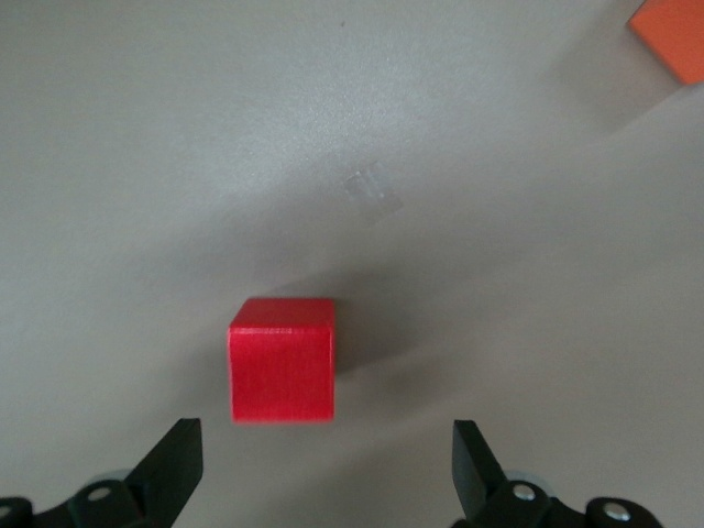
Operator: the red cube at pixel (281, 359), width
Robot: 2.0 inches
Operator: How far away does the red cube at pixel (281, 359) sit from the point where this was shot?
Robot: 7.9 inches
